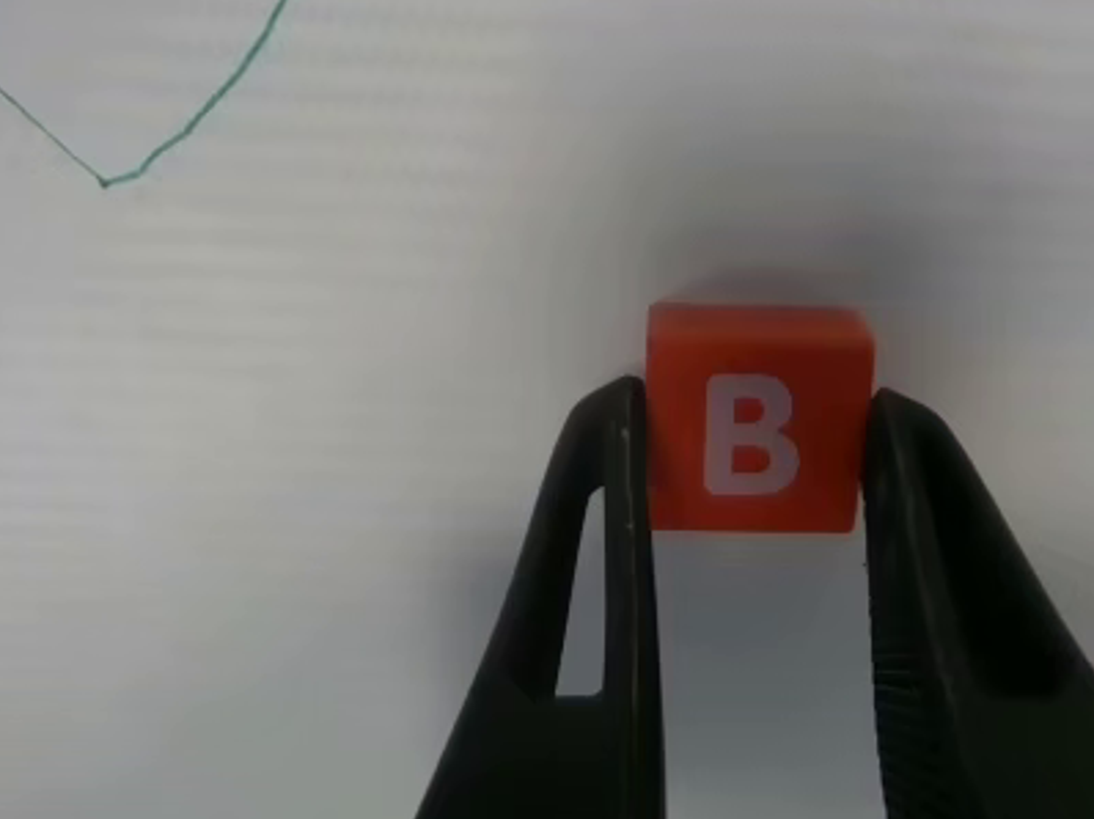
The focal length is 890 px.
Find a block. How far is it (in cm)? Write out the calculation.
Position in the image: (760, 369)
Endpoints: (650, 415), (864, 421)
Size in pixels = sqrt((864 - 650)**2 + (421 - 415)**2) = 214 px
Real size ~ 2.8 cm
Depth = focal length * real size / size in pixels = 890 * 2.8 / 214 = 11.6 cm
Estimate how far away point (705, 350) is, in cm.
11.1
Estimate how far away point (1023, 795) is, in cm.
6.8
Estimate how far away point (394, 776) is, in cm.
16.4
